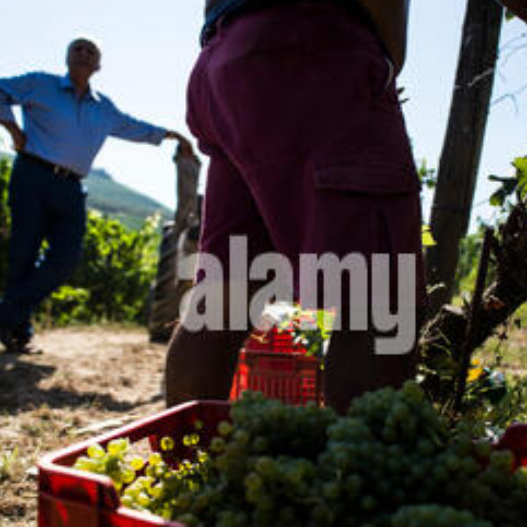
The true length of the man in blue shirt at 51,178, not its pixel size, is 1.7 m.
